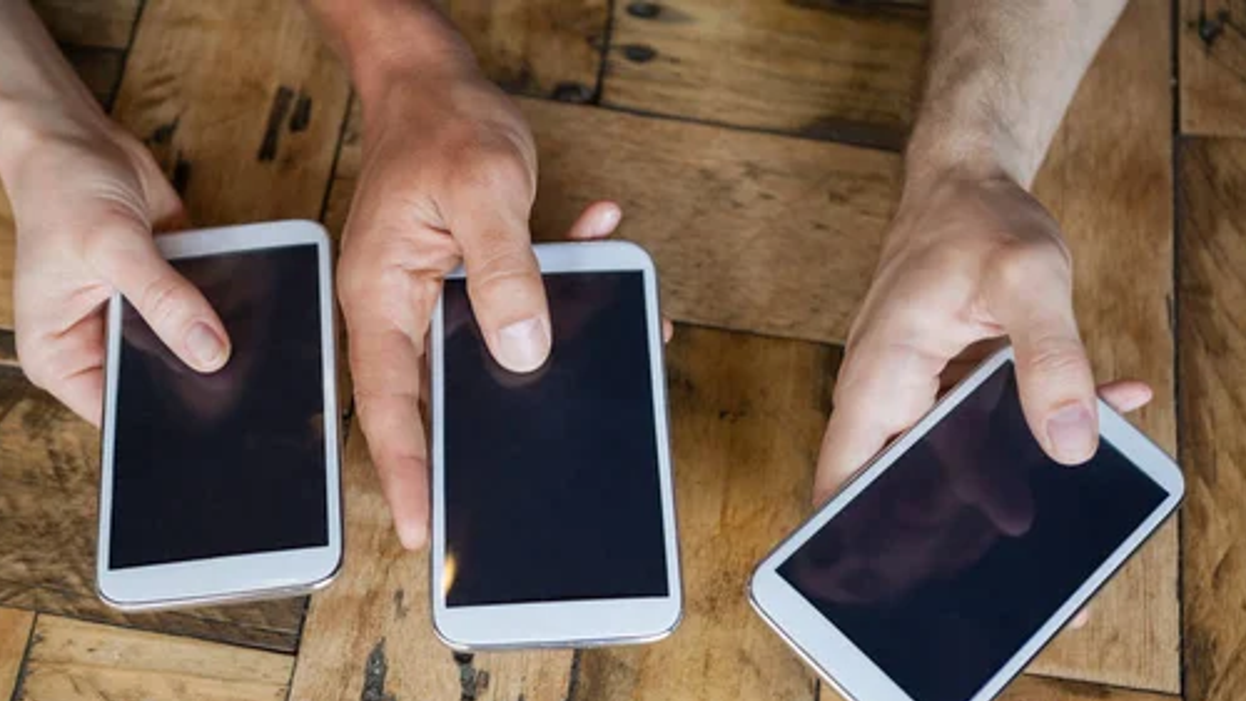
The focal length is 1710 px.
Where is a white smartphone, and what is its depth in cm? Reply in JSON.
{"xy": [960, 560], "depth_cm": 55.4}
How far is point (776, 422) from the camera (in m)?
0.629
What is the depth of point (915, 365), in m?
0.577
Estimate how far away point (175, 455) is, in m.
0.571
